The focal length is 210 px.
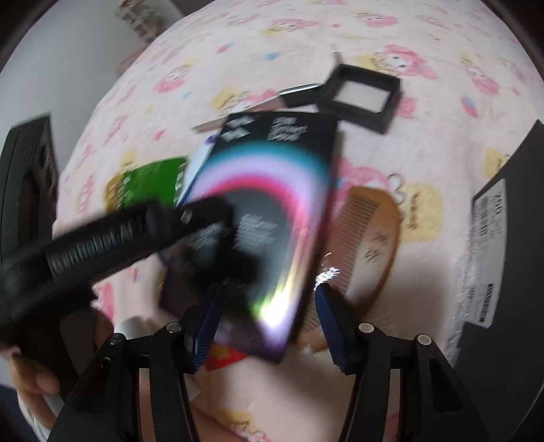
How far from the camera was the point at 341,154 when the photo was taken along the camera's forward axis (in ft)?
0.493

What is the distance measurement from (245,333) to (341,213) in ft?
0.317

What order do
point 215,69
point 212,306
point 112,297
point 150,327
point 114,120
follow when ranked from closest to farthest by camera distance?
point 212,306 < point 150,327 < point 112,297 < point 215,69 < point 114,120

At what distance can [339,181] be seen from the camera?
145 mm

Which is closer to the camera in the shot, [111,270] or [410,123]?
[111,270]

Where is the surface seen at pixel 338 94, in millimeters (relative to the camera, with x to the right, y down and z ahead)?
(63, -127, 154)

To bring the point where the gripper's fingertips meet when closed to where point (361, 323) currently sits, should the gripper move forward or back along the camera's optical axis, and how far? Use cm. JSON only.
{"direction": "back", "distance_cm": 5.0}

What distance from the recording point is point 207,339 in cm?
7.9

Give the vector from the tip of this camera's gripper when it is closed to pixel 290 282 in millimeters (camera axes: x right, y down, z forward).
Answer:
(11, -7, -10)

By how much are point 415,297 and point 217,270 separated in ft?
0.441

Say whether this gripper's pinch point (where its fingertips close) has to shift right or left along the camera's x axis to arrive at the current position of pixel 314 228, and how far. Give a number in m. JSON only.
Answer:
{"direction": "right", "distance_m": 0.025}

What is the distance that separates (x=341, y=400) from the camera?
10.6 centimetres

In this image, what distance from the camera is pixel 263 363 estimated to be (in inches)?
5.25

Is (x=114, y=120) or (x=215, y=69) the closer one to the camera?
(x=215, y=69)

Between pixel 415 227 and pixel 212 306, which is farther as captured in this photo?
pixel 415 227

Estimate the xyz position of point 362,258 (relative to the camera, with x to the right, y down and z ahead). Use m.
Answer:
(0.054, 0.015, 0.114)

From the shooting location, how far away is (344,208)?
0.125 metres

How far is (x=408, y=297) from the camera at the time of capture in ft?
0.354

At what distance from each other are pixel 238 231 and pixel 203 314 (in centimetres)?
6.4

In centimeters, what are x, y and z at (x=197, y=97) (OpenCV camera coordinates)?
(-9.8, -18.3, 22.9)

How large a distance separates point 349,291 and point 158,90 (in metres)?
0.419

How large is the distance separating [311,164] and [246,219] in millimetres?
55

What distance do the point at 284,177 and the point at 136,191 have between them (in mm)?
149

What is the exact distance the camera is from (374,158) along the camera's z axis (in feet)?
0.457

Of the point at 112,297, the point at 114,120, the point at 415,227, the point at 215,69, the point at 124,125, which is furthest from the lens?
the point at 114,120

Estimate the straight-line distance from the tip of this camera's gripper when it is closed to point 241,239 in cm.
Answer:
3.8

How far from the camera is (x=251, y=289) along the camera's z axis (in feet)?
0.413
